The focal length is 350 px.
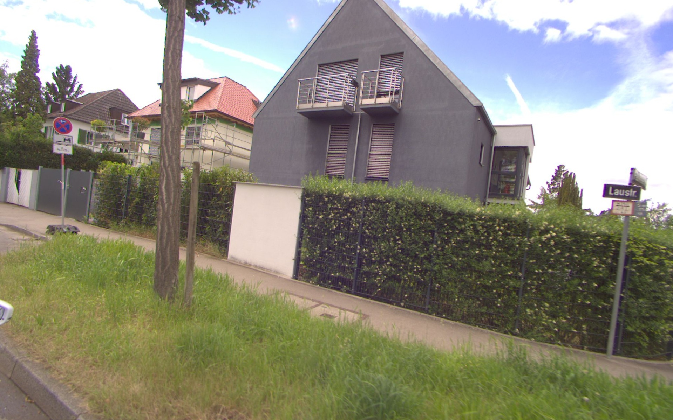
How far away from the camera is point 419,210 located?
18.7ft

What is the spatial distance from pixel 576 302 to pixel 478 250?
68.5 inches

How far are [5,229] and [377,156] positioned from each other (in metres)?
12.2

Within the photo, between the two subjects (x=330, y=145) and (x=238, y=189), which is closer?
(x=238, y=189)

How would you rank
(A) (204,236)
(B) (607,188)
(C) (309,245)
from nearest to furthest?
(B) (607,188), (C) (309,245), (A) (204,236)

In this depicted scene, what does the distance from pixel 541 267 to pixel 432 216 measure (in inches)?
68.2

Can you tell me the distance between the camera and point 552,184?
165 ft

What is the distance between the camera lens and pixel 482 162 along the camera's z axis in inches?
567

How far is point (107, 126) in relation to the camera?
27.5 metres

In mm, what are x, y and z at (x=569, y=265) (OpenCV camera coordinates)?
(3474, 670, 5202)

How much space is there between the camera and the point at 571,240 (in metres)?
5.09

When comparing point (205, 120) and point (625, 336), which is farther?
point (205, 120)

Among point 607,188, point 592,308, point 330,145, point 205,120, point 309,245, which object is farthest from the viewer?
point 205,120

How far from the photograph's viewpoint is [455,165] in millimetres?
12627

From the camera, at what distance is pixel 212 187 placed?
855 cm

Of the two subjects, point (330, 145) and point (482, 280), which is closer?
point (482, 280)

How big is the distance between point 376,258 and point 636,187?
12.5 feet

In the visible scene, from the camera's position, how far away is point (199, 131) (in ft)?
75.3

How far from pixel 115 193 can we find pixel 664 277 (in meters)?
13.2

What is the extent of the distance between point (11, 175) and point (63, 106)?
26.1 m

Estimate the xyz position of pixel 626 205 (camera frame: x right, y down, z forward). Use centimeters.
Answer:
(405, -18, 486)

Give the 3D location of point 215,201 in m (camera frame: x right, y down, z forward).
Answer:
(-2.98, -0.43, 8.44)

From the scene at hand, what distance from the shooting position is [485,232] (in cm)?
535
